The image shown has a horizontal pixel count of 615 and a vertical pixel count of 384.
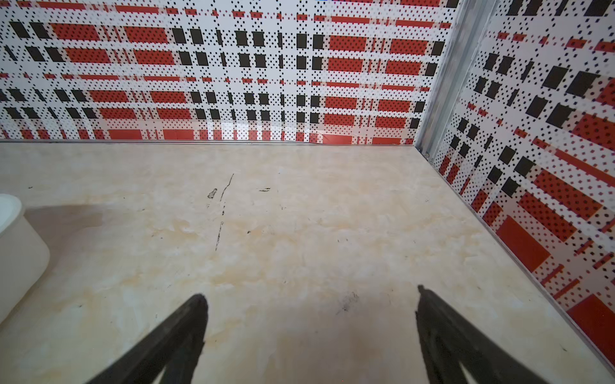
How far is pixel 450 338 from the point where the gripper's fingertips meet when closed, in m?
0.053

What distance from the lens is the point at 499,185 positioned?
332 mm

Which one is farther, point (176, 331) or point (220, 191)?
point (220, 191)

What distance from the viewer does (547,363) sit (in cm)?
17.1

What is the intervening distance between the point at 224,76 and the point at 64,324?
1.294 ft

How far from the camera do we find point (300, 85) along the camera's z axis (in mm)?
432

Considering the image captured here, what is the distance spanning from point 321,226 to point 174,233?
0.614 feet

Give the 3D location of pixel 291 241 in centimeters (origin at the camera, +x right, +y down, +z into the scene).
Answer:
(-1.8, 5.8, 26.4)

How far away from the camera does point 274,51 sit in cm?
40.0

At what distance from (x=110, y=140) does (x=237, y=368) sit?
53.5cm

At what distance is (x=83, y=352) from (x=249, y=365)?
0.134 metres

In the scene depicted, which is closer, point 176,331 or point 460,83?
point 176,331

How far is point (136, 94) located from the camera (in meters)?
0.425

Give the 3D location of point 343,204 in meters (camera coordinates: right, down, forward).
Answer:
(0.056, 0.019, 0.318)

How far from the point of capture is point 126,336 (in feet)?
0.594

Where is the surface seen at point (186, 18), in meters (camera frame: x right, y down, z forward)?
(-0.204, -0.275, 0.368)

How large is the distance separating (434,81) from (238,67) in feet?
1.278

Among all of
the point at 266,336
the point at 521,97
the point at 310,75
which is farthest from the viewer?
the point at 310,75

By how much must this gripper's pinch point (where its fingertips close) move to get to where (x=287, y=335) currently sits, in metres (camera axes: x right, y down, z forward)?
(-0.016, 0.066, 0.090)

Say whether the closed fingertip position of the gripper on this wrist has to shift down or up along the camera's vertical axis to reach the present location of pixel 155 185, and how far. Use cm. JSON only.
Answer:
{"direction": "up", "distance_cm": 5.8}

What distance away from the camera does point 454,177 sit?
425 mm

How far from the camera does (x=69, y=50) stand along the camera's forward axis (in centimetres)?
38.2

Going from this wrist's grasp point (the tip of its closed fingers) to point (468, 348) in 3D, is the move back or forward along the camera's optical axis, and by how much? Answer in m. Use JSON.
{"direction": "back", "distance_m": 0.029}

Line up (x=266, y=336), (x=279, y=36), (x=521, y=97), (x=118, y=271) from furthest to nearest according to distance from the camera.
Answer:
(x=279, y=36)
(x=521, y=97)
(x=118, y=271)
(x=266, y=336)

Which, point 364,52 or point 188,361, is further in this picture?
point 364,52

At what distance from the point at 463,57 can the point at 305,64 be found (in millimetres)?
284

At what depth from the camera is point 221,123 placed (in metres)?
0.464
